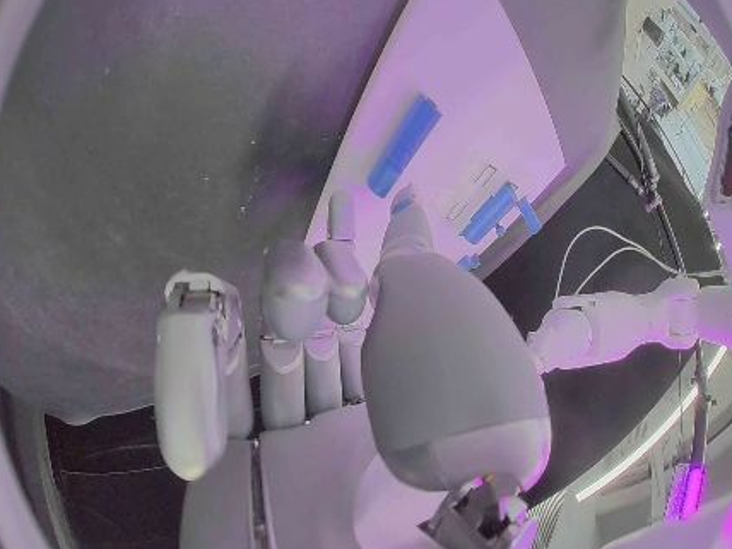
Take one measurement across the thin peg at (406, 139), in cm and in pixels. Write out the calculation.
True size ≈ 5.1 cm
Opposite edges: (373, 190), (432, 102)
Size in pixels = √((432 − 373)² + (190 − 102)²) = 106 px
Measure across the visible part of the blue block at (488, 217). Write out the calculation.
True size ≈ 6.0 cm
Opposite edges: (469, 240), (513, 188)
Size in pixels = √((513 − 469)² + (240 − 188)²) = 68 px
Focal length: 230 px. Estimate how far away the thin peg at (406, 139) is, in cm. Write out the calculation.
Depth = focal length × true size / size in pixels = 230 × 5.1 / 106 = 11.1 cm
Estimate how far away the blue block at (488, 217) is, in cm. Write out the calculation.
Depth = focal length × true size / size in pixels = 230 × 6.0 / 68 = 20.3 cm
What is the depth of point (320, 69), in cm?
7.9
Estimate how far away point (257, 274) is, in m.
0.157
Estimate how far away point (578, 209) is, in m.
0.561
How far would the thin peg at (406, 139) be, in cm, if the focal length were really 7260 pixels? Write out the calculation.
Depth = focal length × true size / size in pixels = 7260 × 5.1 / 106 = 349.3 cm
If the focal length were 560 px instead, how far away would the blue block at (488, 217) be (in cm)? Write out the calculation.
Depth = focal length × true size / size in pixels = 560 × 6.0 / 68 = 49.4 cm
